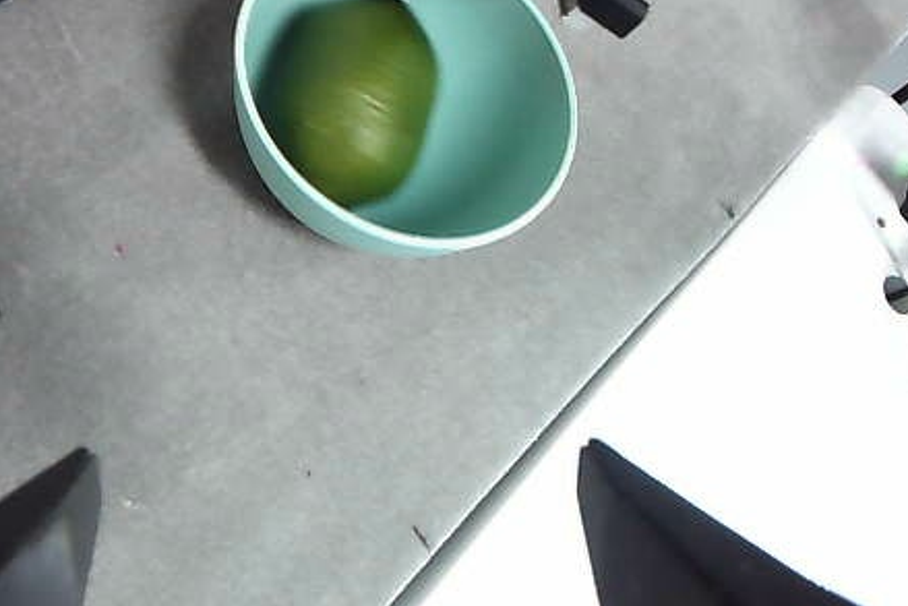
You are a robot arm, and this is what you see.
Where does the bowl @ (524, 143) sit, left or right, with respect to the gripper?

right

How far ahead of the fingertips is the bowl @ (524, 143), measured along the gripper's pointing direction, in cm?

21.6

